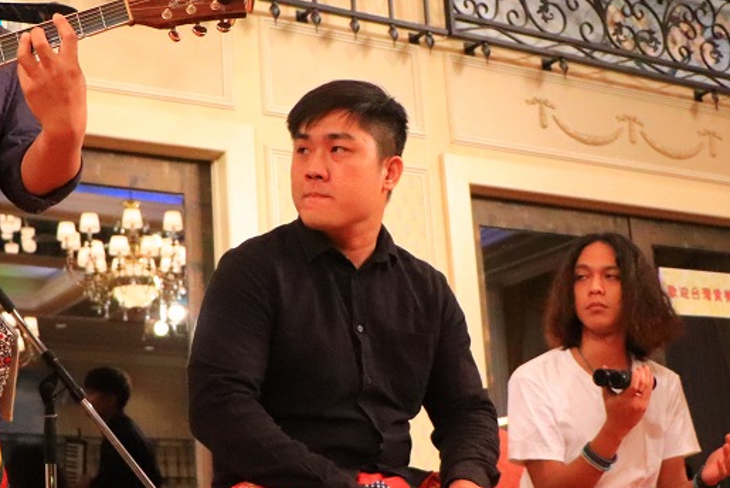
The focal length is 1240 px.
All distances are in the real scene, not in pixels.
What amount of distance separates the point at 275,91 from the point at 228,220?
55 centimetres

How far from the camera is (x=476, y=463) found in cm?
197

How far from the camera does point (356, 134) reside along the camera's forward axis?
6.71 ft

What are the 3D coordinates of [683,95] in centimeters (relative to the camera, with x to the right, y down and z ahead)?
(148, -69, 570)

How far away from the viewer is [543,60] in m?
5.22

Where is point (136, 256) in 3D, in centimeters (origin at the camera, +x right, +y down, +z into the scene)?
(-76, 4, 415)

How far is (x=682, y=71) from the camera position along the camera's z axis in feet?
18.4

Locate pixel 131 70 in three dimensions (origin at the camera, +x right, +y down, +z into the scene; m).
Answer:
(-0.78, -0.58, 4.15)

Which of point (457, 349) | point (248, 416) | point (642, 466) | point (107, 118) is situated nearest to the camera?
point (248, 416)

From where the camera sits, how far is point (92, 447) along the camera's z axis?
3827 millimetres

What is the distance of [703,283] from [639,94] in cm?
90

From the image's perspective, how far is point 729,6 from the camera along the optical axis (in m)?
6.10

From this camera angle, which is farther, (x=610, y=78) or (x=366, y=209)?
(x=610, y=78)

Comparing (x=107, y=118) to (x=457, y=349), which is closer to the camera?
(x=457, y=349)

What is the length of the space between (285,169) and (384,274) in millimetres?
2385

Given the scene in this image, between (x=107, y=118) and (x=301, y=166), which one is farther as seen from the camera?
(x=107, y=118)

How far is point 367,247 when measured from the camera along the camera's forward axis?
2.08 m

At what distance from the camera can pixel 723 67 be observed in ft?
19.3

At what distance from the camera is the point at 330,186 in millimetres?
2001

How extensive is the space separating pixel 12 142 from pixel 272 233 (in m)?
0.46

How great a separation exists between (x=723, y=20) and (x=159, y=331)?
343 cm

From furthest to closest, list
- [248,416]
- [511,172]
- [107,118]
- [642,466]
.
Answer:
[511,172] → [107,118] → [642,466] → [248,416]

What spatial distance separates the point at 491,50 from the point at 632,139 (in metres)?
0.83
